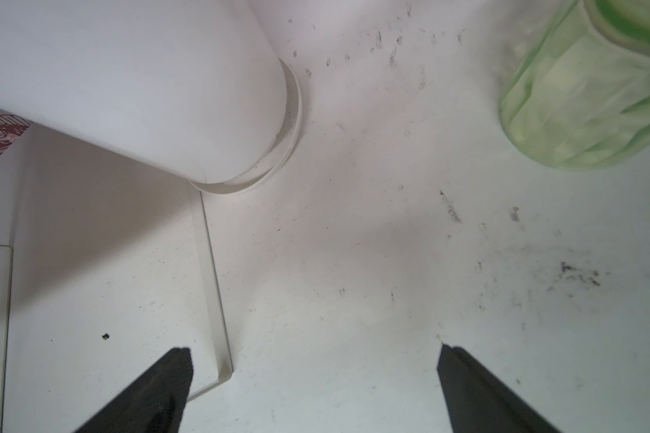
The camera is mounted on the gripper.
- From the viewpoint of someone facing the lens, which side is the white cup at (120, 80) on when compared to the green jar at (587, 80), right or left?
- Right.
- Camera's-eye view: which sideways move, left or right, would risk hitting the white cup at (120, 80)?
- Left.
